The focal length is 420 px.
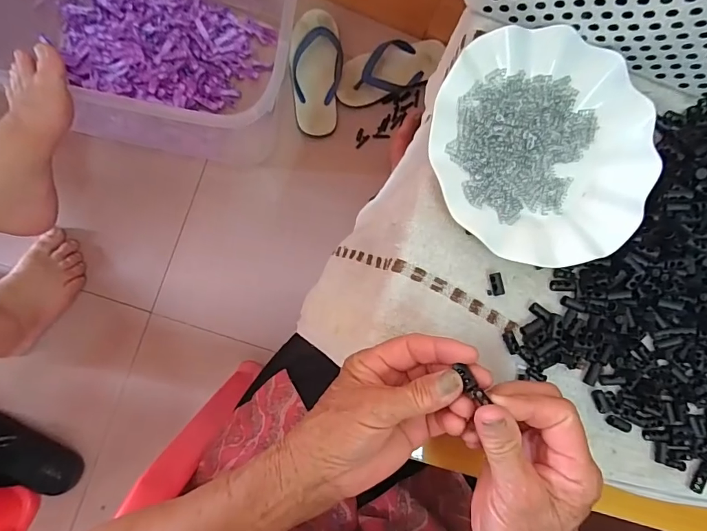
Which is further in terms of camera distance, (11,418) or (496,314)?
(11,418)

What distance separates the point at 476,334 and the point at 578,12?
252 mm

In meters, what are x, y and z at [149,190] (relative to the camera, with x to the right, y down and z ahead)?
(-0.366, -0.130, 0.798)

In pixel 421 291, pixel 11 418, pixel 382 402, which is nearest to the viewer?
pixel 382 402

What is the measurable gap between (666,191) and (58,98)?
0.639m

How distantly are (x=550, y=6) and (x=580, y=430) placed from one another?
30.3cm

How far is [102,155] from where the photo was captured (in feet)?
2.597

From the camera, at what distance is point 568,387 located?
0.331m

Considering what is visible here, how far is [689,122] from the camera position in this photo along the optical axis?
0.356m

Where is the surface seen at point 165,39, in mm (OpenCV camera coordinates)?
(-323, -385, 787)

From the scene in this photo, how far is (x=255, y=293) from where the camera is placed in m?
0.844

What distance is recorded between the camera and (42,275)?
735mm

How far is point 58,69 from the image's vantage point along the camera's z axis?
0.524m

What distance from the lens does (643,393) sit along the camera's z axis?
12.93 inches

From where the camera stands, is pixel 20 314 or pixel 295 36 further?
pixel 295 36

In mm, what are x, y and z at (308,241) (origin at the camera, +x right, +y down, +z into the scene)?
(-88, -45, 863)

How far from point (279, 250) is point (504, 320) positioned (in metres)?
0.588

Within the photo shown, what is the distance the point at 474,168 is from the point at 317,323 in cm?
20.6

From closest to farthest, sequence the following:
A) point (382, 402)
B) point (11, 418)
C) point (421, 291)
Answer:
point (382, 402)
point (421, 291)
point (11, 418)

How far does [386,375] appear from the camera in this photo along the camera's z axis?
0.280 metres

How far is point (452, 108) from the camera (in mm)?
332

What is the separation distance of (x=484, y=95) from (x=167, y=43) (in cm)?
66.5

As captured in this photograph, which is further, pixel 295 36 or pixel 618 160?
pixel 295 36
